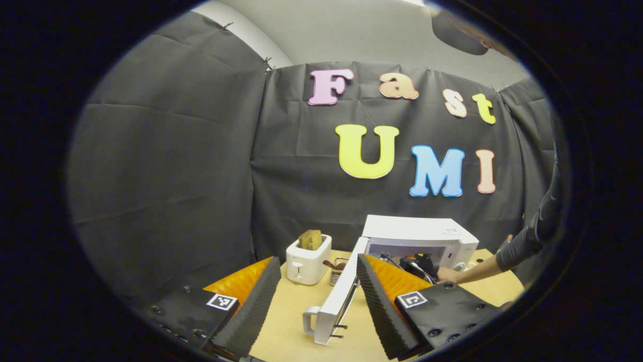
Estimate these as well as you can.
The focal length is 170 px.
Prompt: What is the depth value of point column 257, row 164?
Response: Roughly 0.972 m from the viewpoint.

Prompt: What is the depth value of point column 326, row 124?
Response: Roughly 0.931 m from the viewpoint.

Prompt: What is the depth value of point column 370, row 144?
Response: Roughly 0.890 m from the viewpoint.

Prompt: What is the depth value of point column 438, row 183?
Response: Roughly 0.800 m from the viewpoint.

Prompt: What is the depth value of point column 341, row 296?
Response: Roughly 0.225 m from the viewpoint.

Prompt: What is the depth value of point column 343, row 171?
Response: Roughly 0.892 m from the viewpoint.

